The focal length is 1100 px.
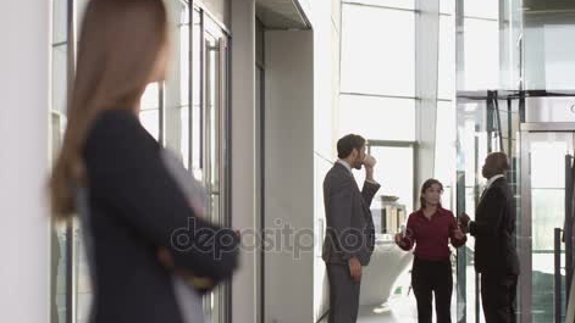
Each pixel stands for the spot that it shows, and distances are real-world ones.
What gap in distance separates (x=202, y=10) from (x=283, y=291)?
176 inches

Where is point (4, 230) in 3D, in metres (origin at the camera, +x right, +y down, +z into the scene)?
(-1.04, 0.26, 4.06)

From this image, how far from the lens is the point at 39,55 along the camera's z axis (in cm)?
413

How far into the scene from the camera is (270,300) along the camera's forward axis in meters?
12.0

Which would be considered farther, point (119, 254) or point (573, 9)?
point (573, 9)

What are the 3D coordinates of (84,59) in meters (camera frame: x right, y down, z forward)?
(-0.34, -0.17, 1.82)

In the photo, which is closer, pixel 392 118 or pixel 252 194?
pixel 252 194

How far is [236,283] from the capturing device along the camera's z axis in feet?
31.6

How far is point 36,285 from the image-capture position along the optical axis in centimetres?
409

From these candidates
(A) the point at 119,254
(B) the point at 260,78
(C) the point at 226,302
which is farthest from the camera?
(B) the point at 260,78

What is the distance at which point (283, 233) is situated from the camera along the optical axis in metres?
12.1

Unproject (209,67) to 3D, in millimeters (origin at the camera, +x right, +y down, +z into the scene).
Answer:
(-620, -746, 8745)

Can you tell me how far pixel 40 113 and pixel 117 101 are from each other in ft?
7.79

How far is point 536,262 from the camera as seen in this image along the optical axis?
10.2 meters

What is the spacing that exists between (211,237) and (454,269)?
30.6 ft

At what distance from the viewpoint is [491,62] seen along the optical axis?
10.4 meters

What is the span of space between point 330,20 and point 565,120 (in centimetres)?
573

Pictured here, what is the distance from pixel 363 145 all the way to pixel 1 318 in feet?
13.5

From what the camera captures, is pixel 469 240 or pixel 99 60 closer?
pixel 99 60

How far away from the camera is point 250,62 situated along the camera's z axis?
384 inches

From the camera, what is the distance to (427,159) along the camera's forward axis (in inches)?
761

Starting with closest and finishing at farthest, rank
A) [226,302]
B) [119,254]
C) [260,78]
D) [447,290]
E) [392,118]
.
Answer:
[119,254]
[447,290]
[226,302]
[260,78]
[392,118]

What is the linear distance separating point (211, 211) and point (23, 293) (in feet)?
15.6
